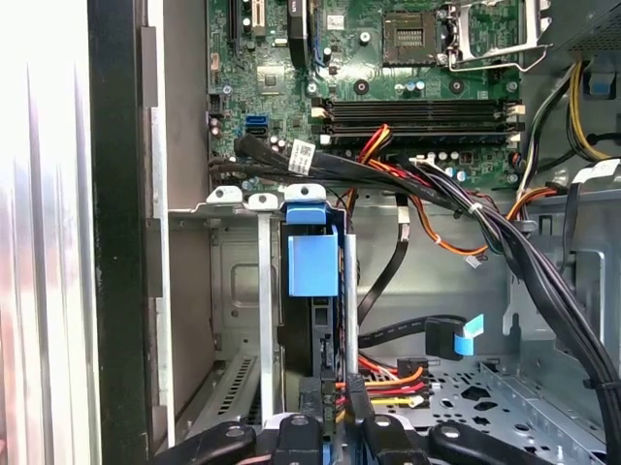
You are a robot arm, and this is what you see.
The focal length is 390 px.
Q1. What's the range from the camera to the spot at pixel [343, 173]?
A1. 0.234 m

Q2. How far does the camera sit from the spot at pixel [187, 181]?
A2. 0.248 m

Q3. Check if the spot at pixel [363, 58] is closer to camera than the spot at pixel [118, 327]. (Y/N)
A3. N

